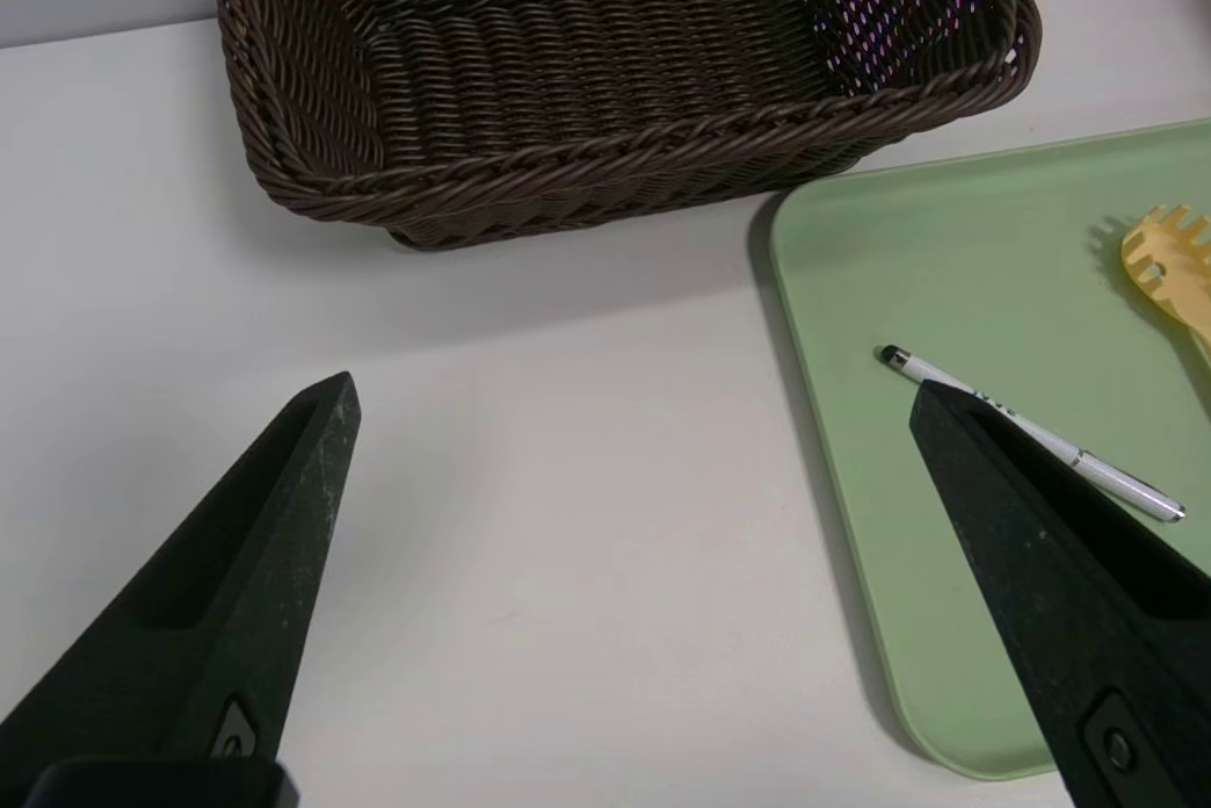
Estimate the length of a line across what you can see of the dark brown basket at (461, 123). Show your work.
Real size ≈ 26.0 cm
Edge pixels: (240, 124), (944, 124)
Size in the image = 944 - 240 = 704 px
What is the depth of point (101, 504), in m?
0.33
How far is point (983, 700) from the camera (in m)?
0.30
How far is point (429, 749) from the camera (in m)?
0.30
